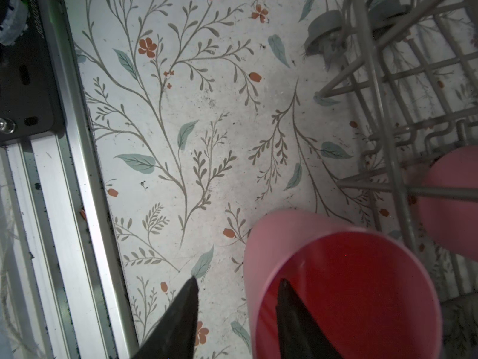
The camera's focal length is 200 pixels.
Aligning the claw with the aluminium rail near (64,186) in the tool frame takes 146 millimeters to the left and 2 millimeters up.
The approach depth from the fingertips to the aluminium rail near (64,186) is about 89 millimeters.
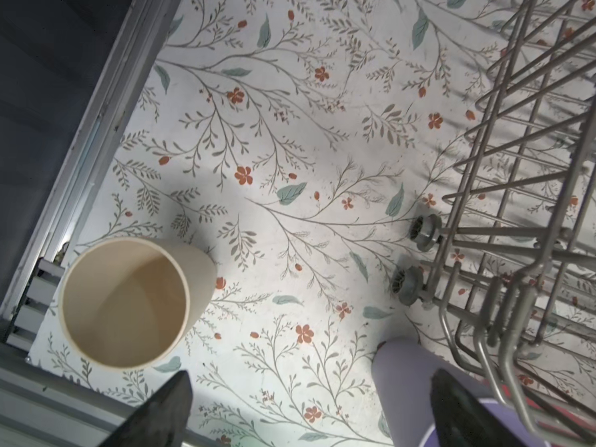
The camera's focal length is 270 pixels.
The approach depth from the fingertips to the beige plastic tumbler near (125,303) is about 108 millimeters.
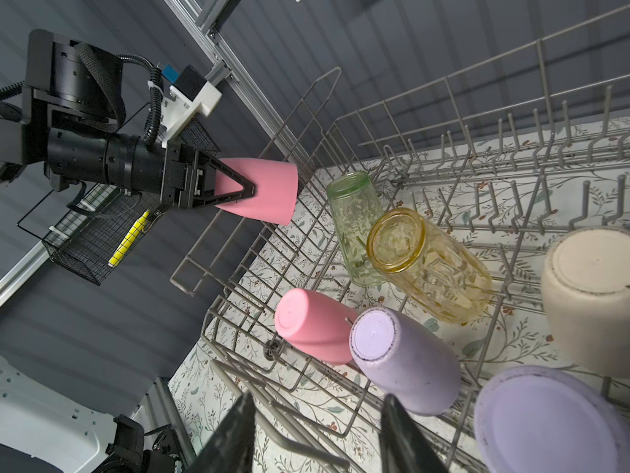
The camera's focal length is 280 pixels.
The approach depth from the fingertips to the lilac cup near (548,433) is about 18 millimeters.
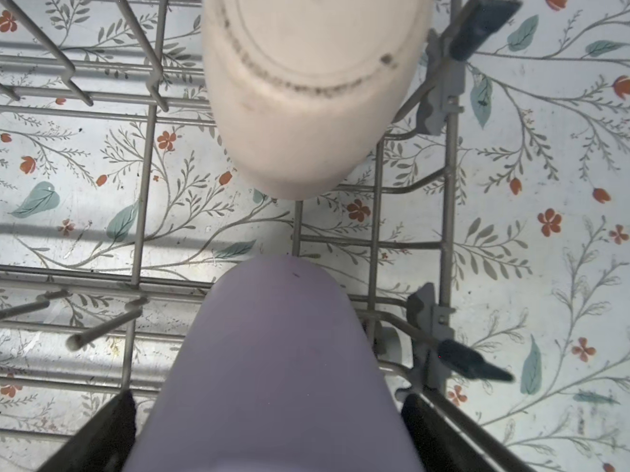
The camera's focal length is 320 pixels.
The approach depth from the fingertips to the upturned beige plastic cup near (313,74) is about 16 millimeters.
